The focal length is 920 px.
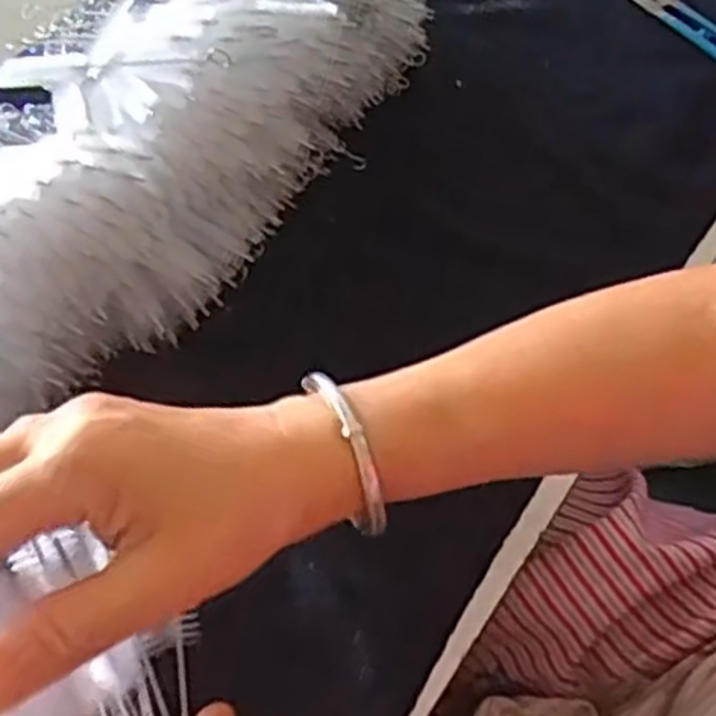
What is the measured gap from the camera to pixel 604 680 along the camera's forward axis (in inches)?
19.78

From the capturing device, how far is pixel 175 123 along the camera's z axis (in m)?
0.421

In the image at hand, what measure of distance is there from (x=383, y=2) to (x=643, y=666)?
40.1 centimetres

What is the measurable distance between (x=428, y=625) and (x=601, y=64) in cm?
39.7

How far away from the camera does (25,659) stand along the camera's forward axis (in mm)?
265

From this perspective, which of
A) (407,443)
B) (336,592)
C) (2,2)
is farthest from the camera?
(2,2)

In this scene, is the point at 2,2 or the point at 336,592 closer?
the point at 336,592

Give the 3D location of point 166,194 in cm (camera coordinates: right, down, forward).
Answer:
(-9.1, -7.9, 44.2)

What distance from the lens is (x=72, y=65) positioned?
1.446ft

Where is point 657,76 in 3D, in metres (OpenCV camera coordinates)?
(0.212, -0.198, 0.612)

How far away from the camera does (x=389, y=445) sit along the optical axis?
12.09 inches

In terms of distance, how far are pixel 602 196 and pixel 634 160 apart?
0.044 metres

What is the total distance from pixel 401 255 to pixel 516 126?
0.133m

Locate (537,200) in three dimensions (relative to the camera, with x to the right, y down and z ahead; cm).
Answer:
(11.5, -10.1, 57.1)

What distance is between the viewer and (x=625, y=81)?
61.5cm

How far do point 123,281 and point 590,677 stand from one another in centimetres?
31.8

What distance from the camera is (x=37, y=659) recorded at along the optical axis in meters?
0.266

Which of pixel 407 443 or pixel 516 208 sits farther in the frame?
pixel 516 208

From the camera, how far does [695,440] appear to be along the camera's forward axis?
35.3 centimetres

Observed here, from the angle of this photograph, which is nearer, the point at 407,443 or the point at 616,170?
the point at 407,443

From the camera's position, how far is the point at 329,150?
0.565 metres

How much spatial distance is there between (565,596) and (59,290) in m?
0.298

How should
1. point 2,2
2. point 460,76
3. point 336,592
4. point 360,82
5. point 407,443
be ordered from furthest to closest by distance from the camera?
point 2,2
point 460,76
point 360,82
point 336,592
point 407,443
